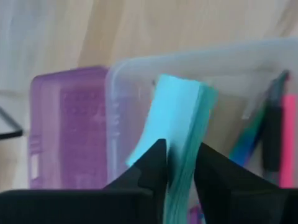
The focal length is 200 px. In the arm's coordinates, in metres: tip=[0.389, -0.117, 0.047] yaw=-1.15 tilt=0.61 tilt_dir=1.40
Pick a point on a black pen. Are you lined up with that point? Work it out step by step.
Black pen: pixel (273, 124)
Spot straight below the gripper: (179, 149)
Offset right in the image ≈ 0.045 m
Offset up in the image ≈ 0.012 m
Image right, in the arm's axes = (cos(yaw), sin(yaw)) = (cos(-1.15), sin(-1.15)) = (0.408, -0.913)
Image up, in the arm's axes = (-sin(yaw), cos(yaw)) = (0.913, 0.408)
Move = offset right * image right + offset up * image up = 0.045 * (0.408, -0.913) + 0.012 * (0.913, 0.408) = (0.029, -0.036) m
New position = tip + move = (0.389, -0.117) + (0.029, -0.036) = (0.418, -0.153) m
Length of the move = sqrt(0.029^2 + (-0.036)^2) = 0.046 m
Lined up (within 0.02 m)? 0.046 >= 0.02, so no
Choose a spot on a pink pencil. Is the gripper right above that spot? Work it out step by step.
Pink pencil: pixel (288, 143)
Spot straight below the gripper: (179, 149)
Offset right in the image ≈ 0.054 m
Offset up in the image ≈ 0.000 m
Image right, in the arm's axes = (cos(yaw), sin(yaw)) = (cos(-1.15), sin(-1.15)) = (0.408, -0.913)
Image up, in the arm's axes = (-sin(yaw), cos(yaw)) = (0.913, 0.408)
Move = offset right * image right + offset up * image up = 0.054 * (0.408, -0.913) + 0.000 * (0.913, 0.408) = (0.022, -0.049) m
New position = tip + move = (0.389, -0.117) + (0.022, -0.049) = (0.411, -0.166) m
Length of the move = sqrt(0.022^2 + (-0.049)^2) = 0.054 m
Lined up (within 0.02 m)? 0.054 >= 0.02, so no
